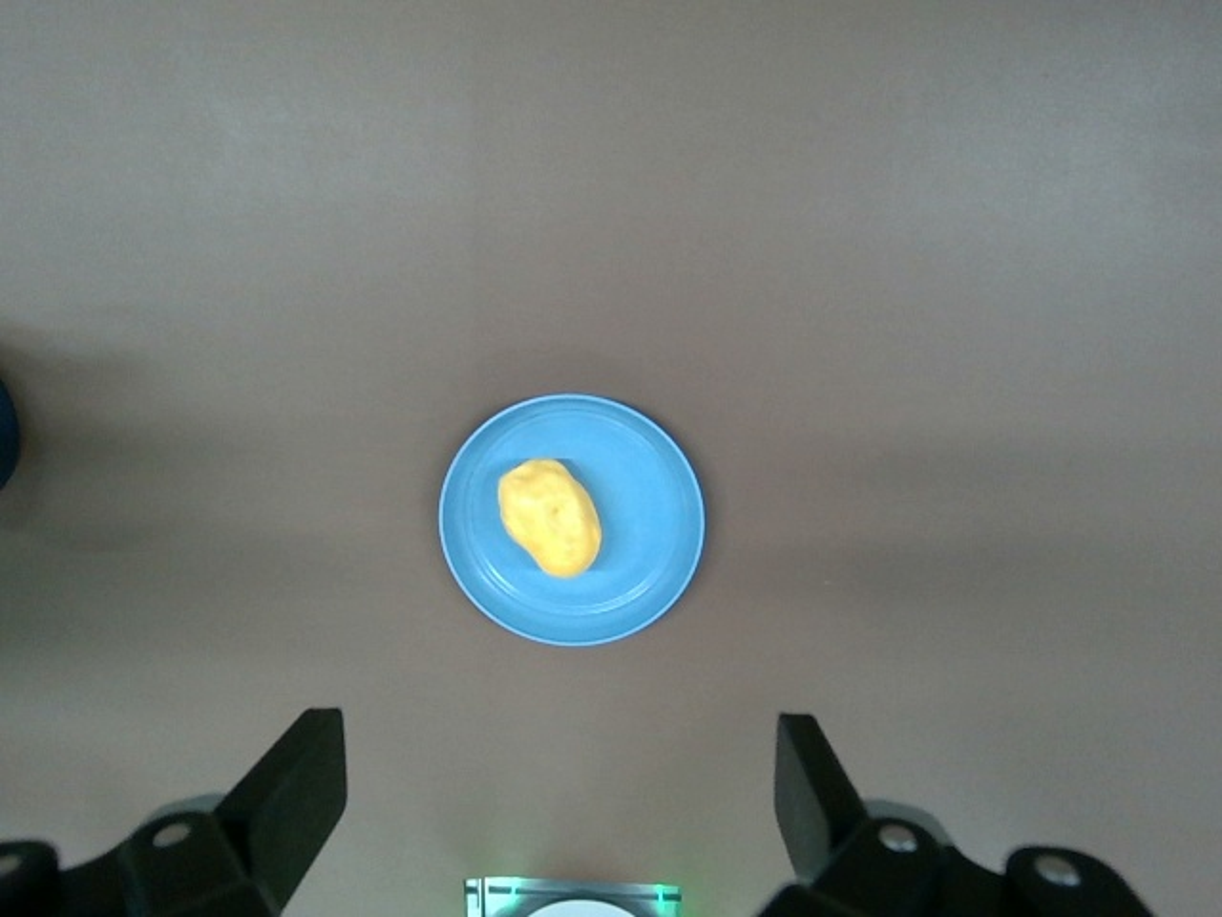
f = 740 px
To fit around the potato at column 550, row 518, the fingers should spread 6.2 centimetres.
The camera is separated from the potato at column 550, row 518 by 51.4 centimetres.
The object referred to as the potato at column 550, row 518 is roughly 8.8 centimetres long.
